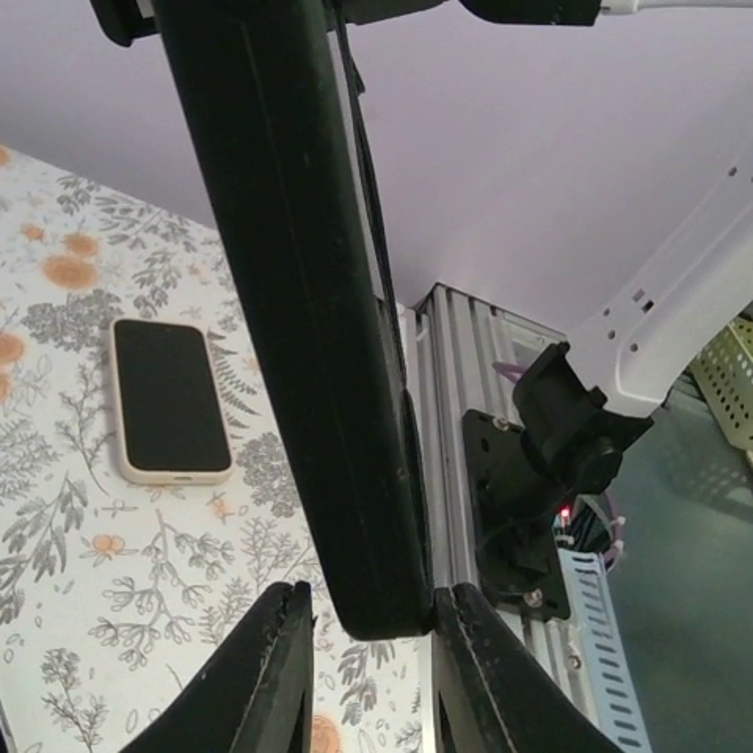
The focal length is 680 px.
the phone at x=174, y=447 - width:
7.2 cm
